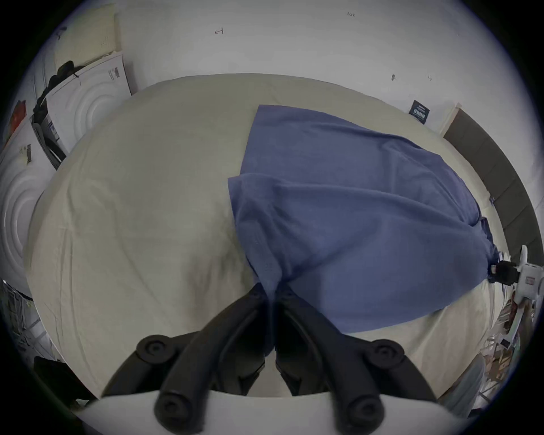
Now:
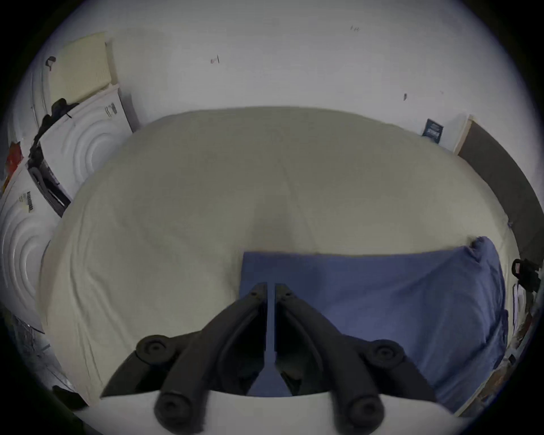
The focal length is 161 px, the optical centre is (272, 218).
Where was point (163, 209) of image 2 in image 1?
[176, 121]
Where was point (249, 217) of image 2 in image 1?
[248, 119]
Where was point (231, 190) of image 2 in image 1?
[234, 109]
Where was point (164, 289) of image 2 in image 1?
[174, 157]
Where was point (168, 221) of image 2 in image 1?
[180, 125]
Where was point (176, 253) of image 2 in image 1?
[187, 137]
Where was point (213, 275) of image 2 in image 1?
[218, 143]
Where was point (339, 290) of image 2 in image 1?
[316, 154]
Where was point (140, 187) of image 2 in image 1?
[151, 116]
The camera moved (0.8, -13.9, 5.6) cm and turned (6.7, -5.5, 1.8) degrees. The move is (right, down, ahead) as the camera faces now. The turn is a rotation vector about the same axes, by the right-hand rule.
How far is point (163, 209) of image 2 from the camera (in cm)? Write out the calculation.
In image 1: (176, 121)
Lens distortion: too large to triangulate
Depth by eye ≈ 22.2 cm
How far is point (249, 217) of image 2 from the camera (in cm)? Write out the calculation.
In image 1: (248, 119)
Lens distortion: too large to triangulate
Depth by eye ≈ 20.8 cm
